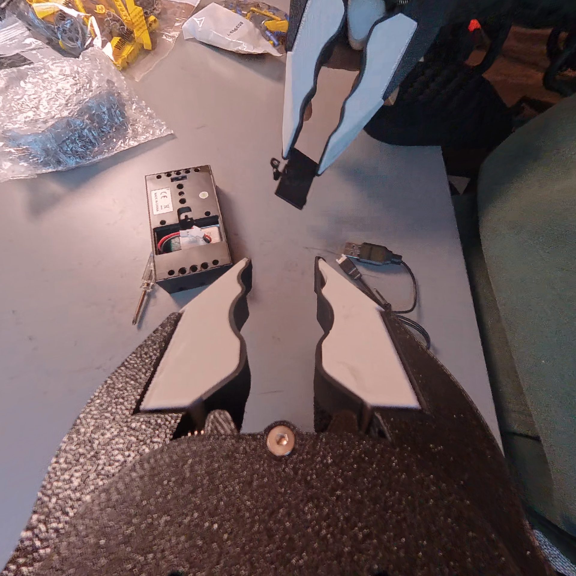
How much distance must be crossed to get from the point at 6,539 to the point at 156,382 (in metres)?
0.179

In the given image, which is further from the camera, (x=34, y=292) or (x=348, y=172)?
(x=348, y=172)

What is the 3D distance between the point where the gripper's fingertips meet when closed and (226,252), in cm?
5.7

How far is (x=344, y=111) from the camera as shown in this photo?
0.173 meters

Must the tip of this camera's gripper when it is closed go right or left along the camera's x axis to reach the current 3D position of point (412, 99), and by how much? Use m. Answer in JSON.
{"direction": "right", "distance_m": 0.139}

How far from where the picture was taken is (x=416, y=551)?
0.127ft

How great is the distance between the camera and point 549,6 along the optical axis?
218 mm

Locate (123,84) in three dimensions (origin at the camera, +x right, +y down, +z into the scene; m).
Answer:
(-0.168, -0.208, 0.247)

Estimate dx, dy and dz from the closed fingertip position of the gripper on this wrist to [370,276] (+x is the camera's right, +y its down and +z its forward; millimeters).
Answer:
(71, 4, 54)

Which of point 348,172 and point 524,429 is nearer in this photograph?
point 524,429

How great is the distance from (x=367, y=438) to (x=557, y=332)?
0.155 meters

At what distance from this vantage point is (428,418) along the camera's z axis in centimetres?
6.1

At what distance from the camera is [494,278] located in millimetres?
173

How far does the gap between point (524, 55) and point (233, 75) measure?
237.2 centimetres

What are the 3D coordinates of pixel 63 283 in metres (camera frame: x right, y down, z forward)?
(-0.180, -0.004, 0.193)

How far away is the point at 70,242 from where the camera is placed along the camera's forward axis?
20.7 cm

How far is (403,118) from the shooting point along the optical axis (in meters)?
0.256

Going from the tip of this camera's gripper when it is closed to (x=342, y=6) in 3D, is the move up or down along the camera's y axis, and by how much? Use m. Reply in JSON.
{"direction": "up", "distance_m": 0.161}

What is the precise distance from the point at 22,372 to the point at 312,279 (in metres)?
0.218

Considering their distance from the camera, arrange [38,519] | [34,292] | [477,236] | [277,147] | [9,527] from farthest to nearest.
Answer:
[277,147], [477,236], [34,292], [9,527], [38,519]

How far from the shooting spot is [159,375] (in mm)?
70

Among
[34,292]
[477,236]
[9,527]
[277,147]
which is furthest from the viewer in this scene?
[277,147]

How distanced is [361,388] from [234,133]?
0.291 m

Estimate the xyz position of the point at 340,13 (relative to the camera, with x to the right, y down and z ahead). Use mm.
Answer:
(33, -173, 153)

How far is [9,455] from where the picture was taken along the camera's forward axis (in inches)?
5.90

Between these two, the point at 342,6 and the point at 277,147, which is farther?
the point at 277,147

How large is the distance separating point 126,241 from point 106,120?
0.425 feet
